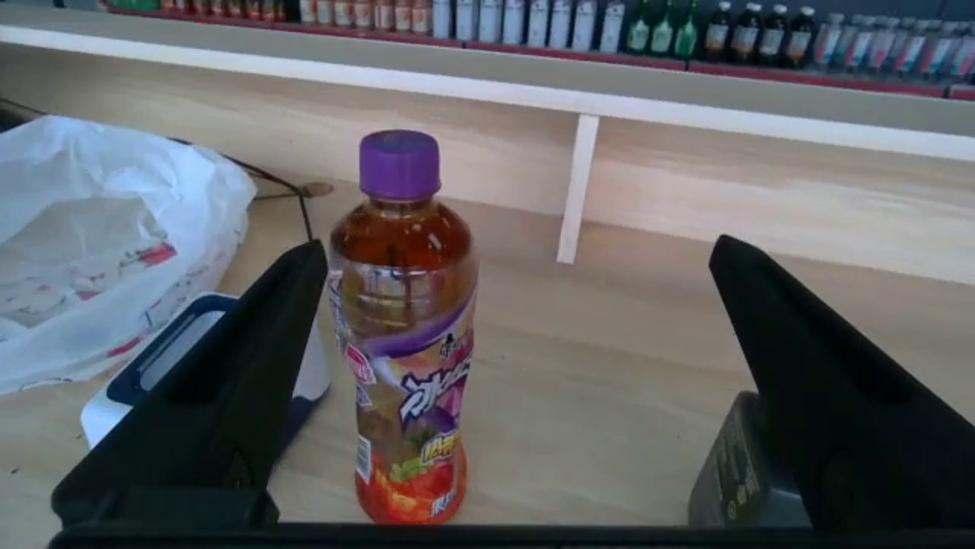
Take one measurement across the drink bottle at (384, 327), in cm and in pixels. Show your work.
Real size ≈ 5.6 cm
Edges: (335, 327), (473, 327)
Size in the image = 473 − 335 = 138 px
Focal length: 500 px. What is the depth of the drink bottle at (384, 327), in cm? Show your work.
Depth = focal length × real size ÷ size in the image = 500 × 5.6 ÷ 138 = 20.3 cm
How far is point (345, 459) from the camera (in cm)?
32.8
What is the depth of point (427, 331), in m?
0.195
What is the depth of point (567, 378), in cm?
39.9
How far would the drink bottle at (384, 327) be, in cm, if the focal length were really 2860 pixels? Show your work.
Depth = focal length × real size ÷ size in the image = 2860 × 5.6 ÷ 138 = 116.1 cm
